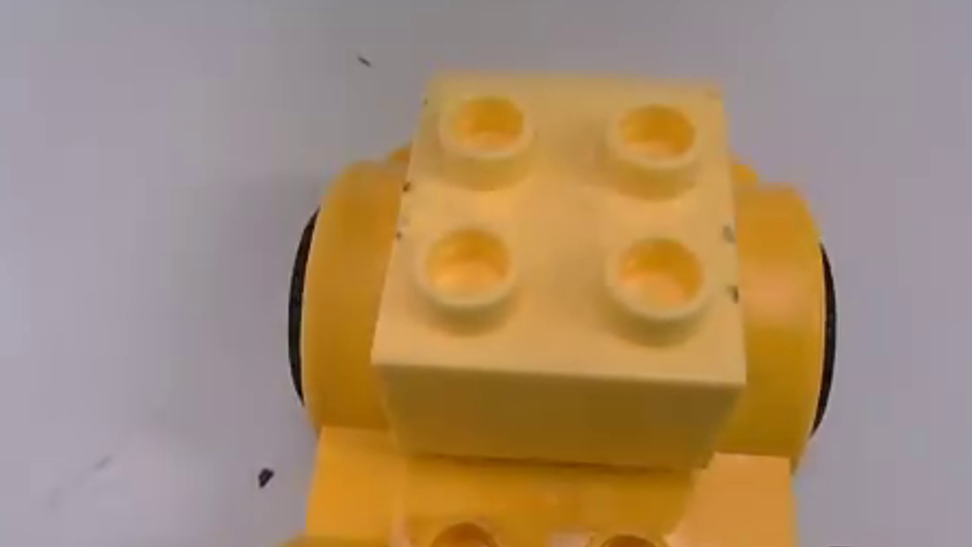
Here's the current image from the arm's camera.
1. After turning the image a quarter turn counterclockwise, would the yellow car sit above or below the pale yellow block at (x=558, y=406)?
above
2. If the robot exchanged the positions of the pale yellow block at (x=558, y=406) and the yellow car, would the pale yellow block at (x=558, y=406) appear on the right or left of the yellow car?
right
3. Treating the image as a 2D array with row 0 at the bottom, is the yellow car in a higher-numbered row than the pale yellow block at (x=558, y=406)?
no
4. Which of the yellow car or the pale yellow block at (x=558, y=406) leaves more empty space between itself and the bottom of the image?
the pale yellow block
